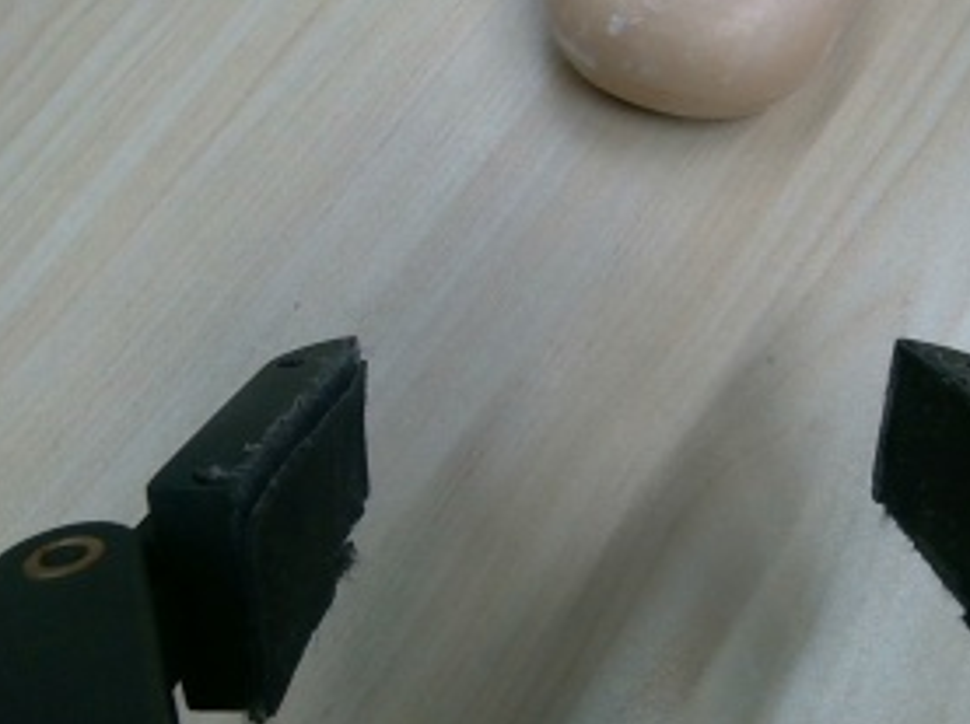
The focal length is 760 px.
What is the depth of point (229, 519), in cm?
6.4
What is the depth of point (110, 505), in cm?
12.7
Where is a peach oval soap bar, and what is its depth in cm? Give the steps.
Pixel: (698, 5)
Endpoints: (551, 19), (849, 19)
Size in pixels = 849 - 551 = 298 px
Real size: about 5.1 cm
Distance = focal length * real size / size in pixels = 760 * 5.1 / 298 = 13.0 cm
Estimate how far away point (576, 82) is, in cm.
14.5
